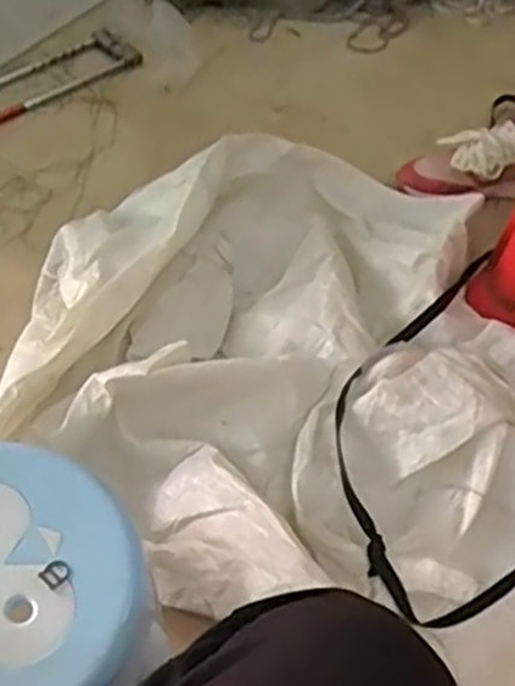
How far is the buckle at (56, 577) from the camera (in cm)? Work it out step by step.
Opposite edges: (46, 584), (67, 563)
Actual size ≈ 2.1 cm
Apparent size = sqrt((67 - 46)^2 + (584 - 563)^2) = 30 px
Focal length ≈ 810 px
Distance = focal length * actual size / apparent size = 810 * 2.1 / 30 = 56.7 cm
